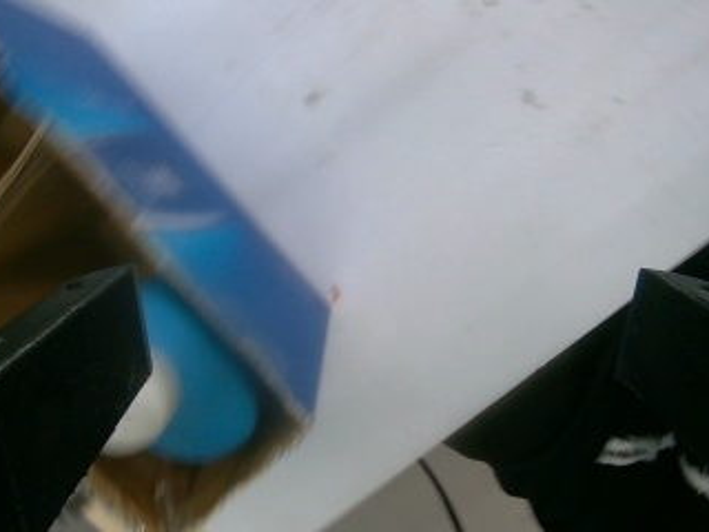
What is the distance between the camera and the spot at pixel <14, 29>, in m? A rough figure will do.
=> 0.19 m
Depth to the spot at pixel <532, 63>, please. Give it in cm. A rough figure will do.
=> 32 cm
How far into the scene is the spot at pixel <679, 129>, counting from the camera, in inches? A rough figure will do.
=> 13 in
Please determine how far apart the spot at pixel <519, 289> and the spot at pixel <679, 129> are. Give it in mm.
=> 148 mm
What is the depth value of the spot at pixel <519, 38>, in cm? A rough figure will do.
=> 31 cm
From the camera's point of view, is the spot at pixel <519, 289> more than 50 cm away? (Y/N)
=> N
